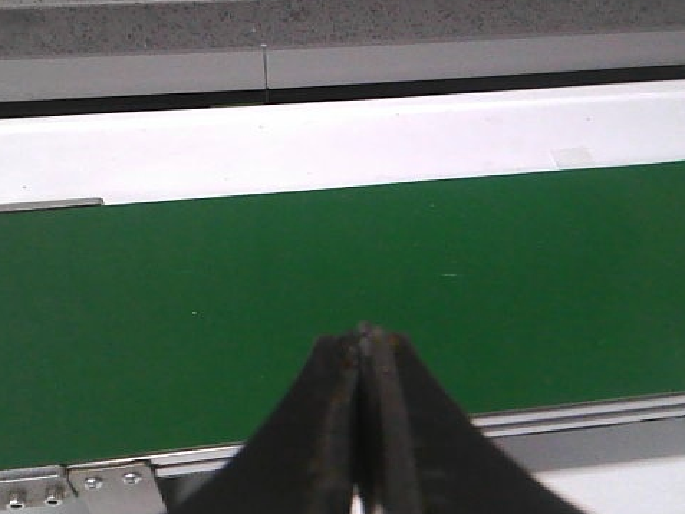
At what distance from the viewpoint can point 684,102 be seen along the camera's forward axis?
56.6cm

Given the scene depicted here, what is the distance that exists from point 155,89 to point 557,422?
383mm

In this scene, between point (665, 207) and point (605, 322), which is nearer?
point (605, 322)

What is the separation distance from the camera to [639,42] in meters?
0.559

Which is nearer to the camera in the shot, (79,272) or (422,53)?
(79,272)

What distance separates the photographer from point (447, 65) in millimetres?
554

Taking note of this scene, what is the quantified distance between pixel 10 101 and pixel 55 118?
0.034 m

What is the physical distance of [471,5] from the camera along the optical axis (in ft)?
1.652

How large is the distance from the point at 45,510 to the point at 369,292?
0.190m

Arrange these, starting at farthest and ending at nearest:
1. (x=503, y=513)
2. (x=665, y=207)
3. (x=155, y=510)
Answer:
(x=665, y=207)
(x=155, y=510)
(x=503, y=513)

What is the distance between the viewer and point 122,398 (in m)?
0.319

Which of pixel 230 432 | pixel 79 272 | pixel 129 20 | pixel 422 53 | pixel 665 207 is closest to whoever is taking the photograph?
pixel 230 432

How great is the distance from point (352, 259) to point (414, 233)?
0.039 m

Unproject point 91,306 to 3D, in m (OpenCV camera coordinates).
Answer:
(-0.123, 0.024, 0.350)

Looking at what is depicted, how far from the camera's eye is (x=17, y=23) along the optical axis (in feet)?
1.558

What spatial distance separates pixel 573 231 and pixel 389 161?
169mm

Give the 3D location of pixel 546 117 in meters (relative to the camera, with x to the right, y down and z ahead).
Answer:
(0.161, -0.111, 0.550)

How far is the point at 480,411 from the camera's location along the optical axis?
0.315m

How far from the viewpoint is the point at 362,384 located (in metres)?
0.106

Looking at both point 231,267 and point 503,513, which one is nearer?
point 503,513

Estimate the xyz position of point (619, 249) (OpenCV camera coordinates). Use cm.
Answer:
(14.8, -0.4, 37.6)

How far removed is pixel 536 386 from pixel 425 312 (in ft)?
0.205

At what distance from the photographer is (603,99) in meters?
0.566
